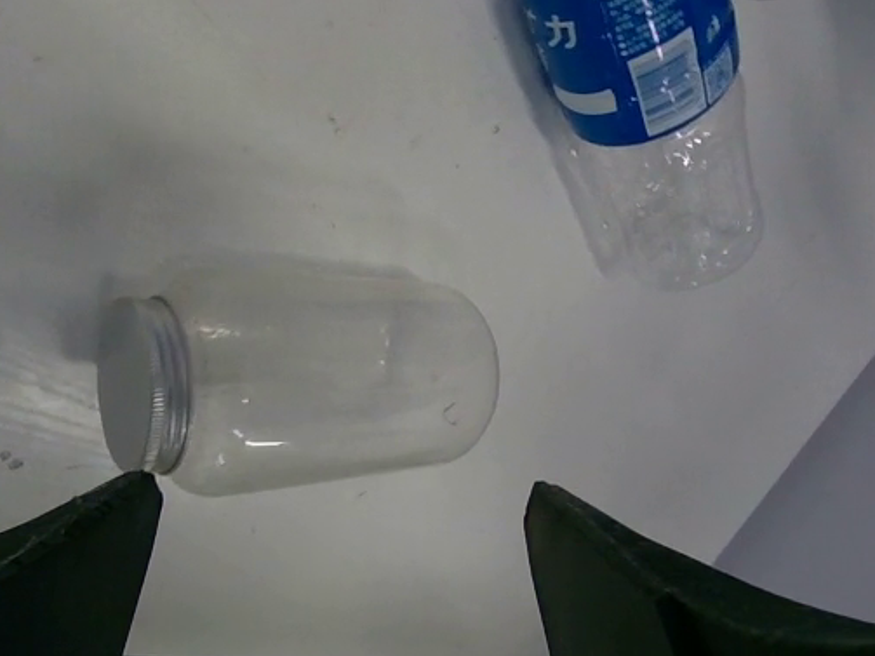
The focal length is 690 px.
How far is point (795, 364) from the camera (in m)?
0.573
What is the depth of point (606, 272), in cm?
36.1
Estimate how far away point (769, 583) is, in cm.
72.1
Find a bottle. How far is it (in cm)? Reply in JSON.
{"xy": [639, 63], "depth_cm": 22.6}
